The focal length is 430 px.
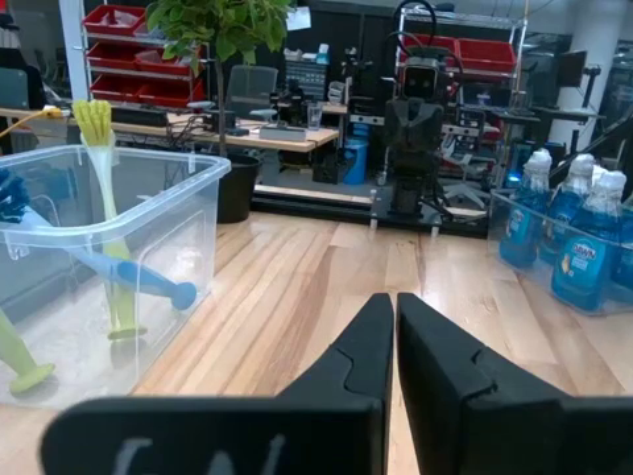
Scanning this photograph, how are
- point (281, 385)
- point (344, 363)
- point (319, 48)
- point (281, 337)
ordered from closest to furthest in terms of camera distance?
point (344, 363)
point (281, 385)
point (281, 337)
point (319, 48)

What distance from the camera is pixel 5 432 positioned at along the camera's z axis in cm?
30.5

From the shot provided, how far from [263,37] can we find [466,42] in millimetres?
4391

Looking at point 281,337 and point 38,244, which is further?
point 281,337

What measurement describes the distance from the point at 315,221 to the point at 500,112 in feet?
12.238

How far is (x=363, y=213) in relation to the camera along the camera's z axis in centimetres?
77.2

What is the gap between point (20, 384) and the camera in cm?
31.7

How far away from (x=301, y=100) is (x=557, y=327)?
7.957 ft

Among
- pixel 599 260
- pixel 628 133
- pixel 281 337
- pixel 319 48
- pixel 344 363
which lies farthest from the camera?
pixel 319 48

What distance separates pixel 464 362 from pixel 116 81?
5577 mm

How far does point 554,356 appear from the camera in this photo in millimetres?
407

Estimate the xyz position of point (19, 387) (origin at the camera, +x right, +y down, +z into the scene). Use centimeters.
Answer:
(-20.9, 10.6, 31.9)

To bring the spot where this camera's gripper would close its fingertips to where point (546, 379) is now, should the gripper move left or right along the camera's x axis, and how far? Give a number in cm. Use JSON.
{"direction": "right", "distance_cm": 19.2}

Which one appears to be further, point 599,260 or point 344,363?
point 599,260

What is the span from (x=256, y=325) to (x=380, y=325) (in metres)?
0.372

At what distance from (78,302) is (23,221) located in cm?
5.9

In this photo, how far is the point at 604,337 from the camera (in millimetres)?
446

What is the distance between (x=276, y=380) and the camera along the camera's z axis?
36.2cm

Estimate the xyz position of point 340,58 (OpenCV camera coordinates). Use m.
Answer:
(0.284, -2.017, 4.824)

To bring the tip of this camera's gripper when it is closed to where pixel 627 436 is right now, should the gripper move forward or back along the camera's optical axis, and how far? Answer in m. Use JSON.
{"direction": "back", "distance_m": 0.075}

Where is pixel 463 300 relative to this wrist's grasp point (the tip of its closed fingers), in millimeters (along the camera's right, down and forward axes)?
(161, 57, 404)

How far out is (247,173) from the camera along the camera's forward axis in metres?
0.705

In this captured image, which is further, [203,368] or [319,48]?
[319,48]

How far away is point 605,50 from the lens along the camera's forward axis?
398.7cm

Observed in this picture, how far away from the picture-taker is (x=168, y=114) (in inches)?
98.82

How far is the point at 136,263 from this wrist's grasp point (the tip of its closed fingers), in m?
0.255

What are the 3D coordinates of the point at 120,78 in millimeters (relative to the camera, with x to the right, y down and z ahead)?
(-2123, -1736, 4871)
